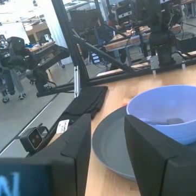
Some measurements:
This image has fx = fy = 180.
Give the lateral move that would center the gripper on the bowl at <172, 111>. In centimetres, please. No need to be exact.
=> 16 cm to the right
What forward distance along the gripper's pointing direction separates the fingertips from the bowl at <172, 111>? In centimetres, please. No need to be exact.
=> 25 cm
